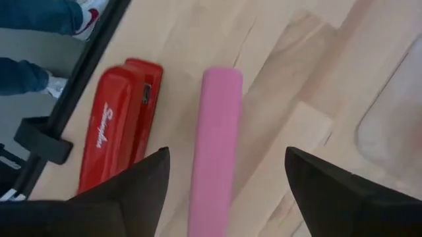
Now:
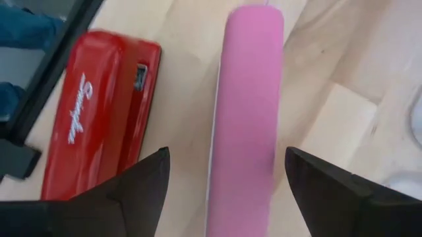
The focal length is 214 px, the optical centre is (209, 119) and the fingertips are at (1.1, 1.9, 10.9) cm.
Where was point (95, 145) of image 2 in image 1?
[115, 150]
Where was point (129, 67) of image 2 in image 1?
[137, 93]
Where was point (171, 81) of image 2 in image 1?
[170, 92]
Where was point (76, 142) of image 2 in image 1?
[102, 148]
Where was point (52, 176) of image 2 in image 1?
[86, 171]
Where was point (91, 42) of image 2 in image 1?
[110, 77]
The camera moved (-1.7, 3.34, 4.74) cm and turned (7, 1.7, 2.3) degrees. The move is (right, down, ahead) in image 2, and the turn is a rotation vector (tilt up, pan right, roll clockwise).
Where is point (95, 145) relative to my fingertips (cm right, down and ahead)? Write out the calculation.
In image 1: (115, 150)
Lens distortion: small
Without the rotation = (115, 150) rotated by (-7, -1.7, -2.3) degrees = (107, 182)
Parallax in y = 182 - 145 = 37 px
Pixels from centre = 182 - 119 = 63 px
Depth = (focal length * move down - pixels from centre * move ahead) / parallax = (214 * 3.34 - 63 * 4.74) / 37 = (714.76 - 298.62) / 37 = 416.14 / 37 = 11.2 cm
Right of the camera = (x - centre x) * depth / focal length = (95 - 209) * 11.2 / 214 = -6.0 cm
Down from the camera = (y - centre y) * depth / focal length = (145 - 119) * 11.2 / 214 = 1.4 cm
From the fingertips = (right, down, depth) - fingertips = (-6.0, 1.4, 11.2) - (1.1, 1.9, 10.9) = (-7.1, -0.5, 0.3) cm
Between the fingers? no
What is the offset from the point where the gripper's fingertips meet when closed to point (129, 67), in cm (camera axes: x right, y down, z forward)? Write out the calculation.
In image 1: (137, 93)
Lens distortion: small
Without the rotation = (137, 93) rotated by (-7, -1.7, -2.3) degrees = (130, 122)
Parallax in y = 122 - 67 = 55 px
Pixels from centre = 122 - 119 = 3 px
Depth = (focal length * move down - pixels from centre * move ahead) / parallax = (214 * 3.34 - 3 * 4.74) / 55 = (714.76 - 14.22) / 55 = 700.54 / 55 = 12.7 cm
Right of the camera = (x - centre x) * depth / focal length = (129 - 209) * 12.7 / 214 = -4.7 cm
Down from the camera = (y - centre y) * depth / focal length = (67 - 119) * 12.7 / 214 = -3.1 cm
From the fingertips = (right, down, depth) - fingertips = (-4.7, -3.1, 12.7) - (1.1, 1.9, 10.9) = (-5.8, -5.0, 1.8) cm
Between the fingers? no
